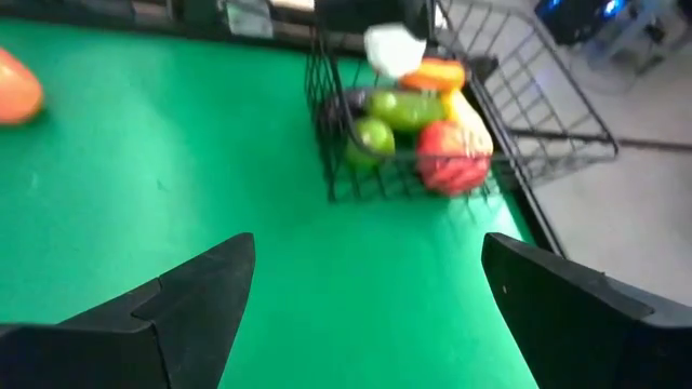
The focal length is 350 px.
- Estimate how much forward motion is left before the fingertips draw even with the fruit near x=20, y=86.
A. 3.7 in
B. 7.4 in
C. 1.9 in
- B
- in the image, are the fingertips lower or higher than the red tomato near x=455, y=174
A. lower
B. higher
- A
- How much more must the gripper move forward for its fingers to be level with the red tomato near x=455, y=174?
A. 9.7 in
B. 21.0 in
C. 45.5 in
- A
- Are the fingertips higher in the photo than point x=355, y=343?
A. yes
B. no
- A
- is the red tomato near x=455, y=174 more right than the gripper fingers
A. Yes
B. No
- A
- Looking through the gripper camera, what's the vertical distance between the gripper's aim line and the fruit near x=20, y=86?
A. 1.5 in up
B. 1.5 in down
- A
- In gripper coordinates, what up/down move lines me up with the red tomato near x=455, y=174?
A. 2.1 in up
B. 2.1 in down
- B
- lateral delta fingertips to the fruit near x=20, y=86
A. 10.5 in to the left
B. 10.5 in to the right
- A
